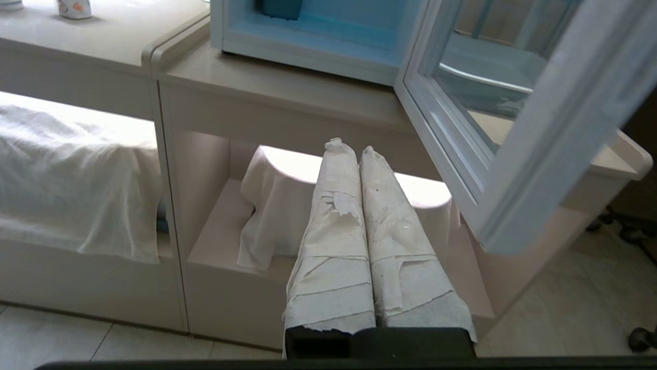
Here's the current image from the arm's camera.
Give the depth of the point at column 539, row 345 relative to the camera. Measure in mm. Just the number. 1362
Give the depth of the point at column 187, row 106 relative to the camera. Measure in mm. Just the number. 594
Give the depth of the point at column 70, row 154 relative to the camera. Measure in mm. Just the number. 831
